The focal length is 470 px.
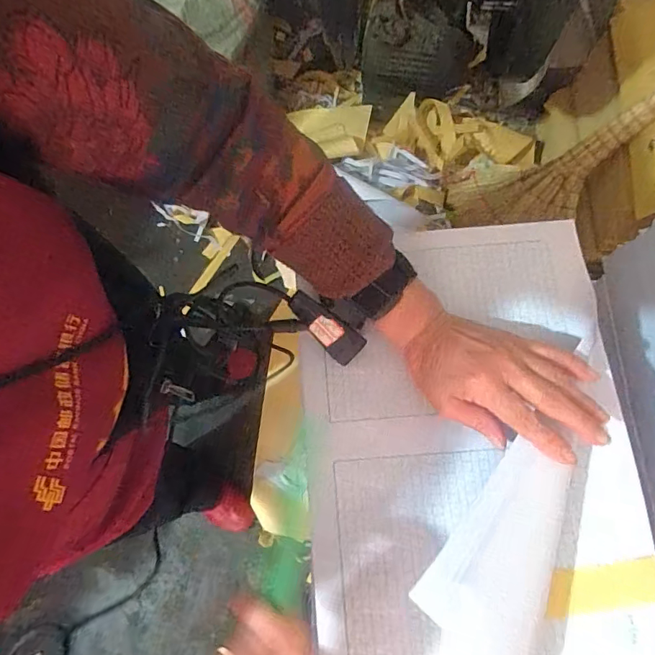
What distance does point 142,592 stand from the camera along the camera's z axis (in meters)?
1.180

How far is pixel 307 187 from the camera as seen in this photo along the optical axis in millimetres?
296

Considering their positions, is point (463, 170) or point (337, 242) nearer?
point (337, 242)

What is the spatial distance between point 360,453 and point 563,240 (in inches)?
10.33

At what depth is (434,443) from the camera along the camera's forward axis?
1.233ft

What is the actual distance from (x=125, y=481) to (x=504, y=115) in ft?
5.032

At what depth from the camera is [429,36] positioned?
4.161ft

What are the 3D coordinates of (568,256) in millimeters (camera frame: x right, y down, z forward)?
(215, -63, 415)

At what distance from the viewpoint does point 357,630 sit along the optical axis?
0.348 metres

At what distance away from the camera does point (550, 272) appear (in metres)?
0.414

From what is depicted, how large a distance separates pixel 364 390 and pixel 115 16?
29.5 cm

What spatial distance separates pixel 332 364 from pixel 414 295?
93 millimetres

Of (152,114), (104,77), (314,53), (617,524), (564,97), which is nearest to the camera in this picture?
(104,77)

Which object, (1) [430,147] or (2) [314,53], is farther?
(2) [314,53]

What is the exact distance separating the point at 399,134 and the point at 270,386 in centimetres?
84.9

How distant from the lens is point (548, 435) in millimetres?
318

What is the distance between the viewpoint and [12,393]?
24.1 centimetres

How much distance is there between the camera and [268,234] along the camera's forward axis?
0.320 m

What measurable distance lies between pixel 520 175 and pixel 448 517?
3.584 feet

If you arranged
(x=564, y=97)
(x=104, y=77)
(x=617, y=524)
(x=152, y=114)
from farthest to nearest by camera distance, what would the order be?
(x=564, y=97) → (x=617, y=524) → (x=152, y=114) → (x=104, y=77)

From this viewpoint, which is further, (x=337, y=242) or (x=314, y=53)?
(x=314, y=53)

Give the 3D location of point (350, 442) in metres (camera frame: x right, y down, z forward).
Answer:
(0.019, 0.095, 0.384)

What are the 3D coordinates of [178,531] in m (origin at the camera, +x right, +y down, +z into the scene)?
(-0.381, 0.523, 1.193)
